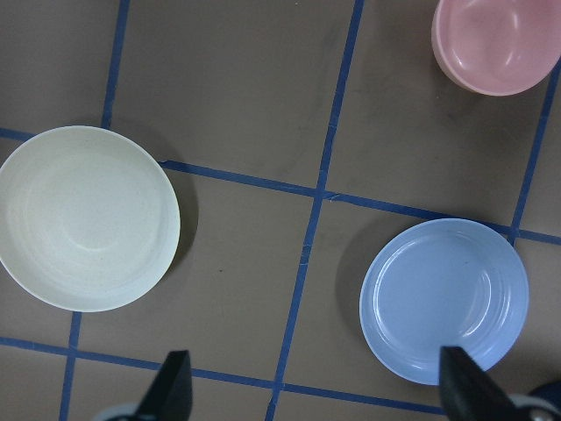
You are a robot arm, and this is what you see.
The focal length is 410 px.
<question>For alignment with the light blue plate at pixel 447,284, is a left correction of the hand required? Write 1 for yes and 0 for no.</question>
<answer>0</answer>
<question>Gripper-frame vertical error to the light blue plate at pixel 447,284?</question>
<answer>The gripper's vertical error to the light blue plate at pixel 447,284, expressed in its own frame, is 6 centimeters down.</answer>
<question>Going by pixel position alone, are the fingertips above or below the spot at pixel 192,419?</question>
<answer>The fingertips appear above the spot at pixel 192,419 in the frame.</answer>
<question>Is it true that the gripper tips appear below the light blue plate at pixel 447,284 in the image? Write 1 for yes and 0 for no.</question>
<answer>1.</answer>
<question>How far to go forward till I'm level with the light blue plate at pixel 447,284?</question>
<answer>The light blue plate at pixel 447,284 is 32 centimeters ahead.</answer>
